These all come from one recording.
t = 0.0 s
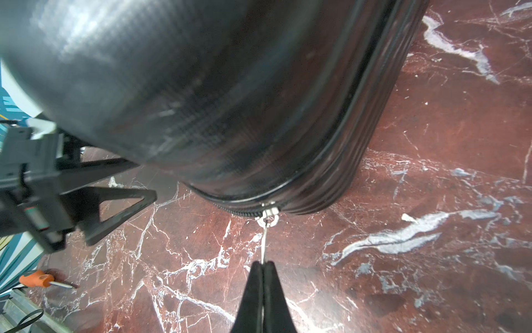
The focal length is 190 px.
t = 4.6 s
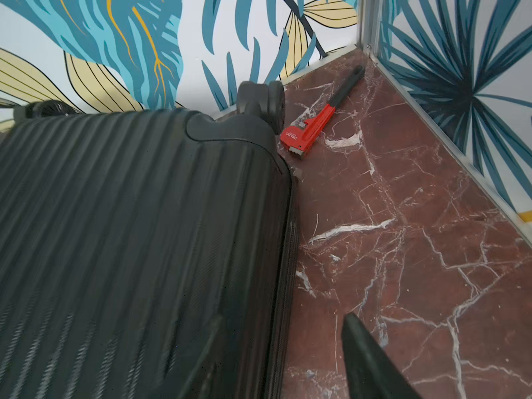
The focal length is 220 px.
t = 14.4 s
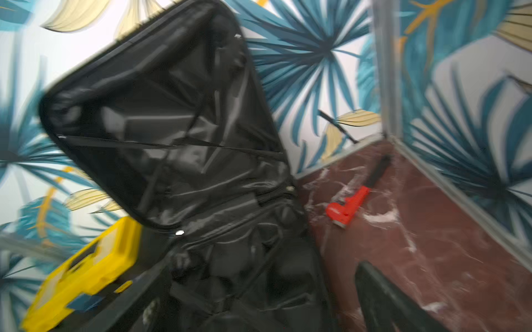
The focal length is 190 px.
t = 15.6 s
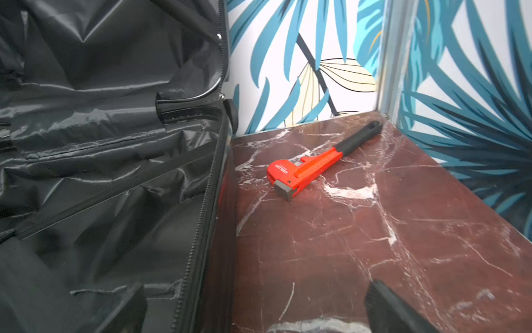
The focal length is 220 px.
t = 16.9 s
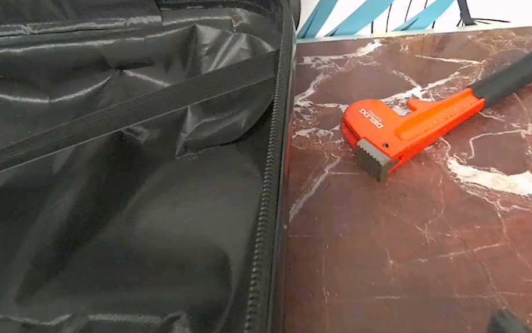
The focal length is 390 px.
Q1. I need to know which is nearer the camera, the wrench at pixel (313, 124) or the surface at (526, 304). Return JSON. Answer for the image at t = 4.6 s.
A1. {"estimate": "surface at (526, 304)"}

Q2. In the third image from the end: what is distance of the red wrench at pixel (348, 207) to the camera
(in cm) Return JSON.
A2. {"estimate_cm": 44.3}

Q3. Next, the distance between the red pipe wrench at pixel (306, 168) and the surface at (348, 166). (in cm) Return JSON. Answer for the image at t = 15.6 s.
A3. {"estimate_cm": 6.7}

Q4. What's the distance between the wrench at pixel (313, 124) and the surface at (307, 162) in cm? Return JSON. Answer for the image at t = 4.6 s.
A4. {"estimate_cm": 6.1}

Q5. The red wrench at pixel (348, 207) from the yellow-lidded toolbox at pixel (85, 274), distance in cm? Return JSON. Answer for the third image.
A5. {"estimate_cm": 70.9}

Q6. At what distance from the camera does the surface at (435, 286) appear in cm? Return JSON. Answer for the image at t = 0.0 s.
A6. {"estimate_cm": 14.4}

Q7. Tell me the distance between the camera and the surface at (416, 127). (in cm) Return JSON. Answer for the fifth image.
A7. {"estimate_cm": 29.3}

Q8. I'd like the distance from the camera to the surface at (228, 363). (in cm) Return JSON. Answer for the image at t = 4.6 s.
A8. {"estimate_cm": 9.7}

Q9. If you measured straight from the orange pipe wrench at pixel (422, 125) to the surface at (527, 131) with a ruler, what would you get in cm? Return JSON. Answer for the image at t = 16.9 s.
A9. {"estimate_cm": 8.6}

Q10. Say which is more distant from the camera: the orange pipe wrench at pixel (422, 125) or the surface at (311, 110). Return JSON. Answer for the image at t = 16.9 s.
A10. {"estimate": "surface at (311, 110)"}

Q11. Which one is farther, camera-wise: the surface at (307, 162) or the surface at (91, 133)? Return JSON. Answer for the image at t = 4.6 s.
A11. {"estimate": "surface at (307, 162)"}

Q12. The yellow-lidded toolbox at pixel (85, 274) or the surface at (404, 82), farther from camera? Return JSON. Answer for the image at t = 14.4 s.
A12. {"estimate": "yellow-lidded toolbox at pixel (85, 274)"}

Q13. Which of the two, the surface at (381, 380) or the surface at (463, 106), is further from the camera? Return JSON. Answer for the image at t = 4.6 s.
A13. {"estimate": "surface at (463, 106)"}

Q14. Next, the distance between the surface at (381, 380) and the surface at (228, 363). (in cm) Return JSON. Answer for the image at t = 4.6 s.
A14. {"estimate_cm": 6.4}

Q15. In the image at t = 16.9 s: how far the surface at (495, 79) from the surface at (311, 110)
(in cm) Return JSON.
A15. {"estimate_cm": 15.8}

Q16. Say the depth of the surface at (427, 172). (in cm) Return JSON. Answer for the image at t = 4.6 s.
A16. {"estimate_cm": 24.8}

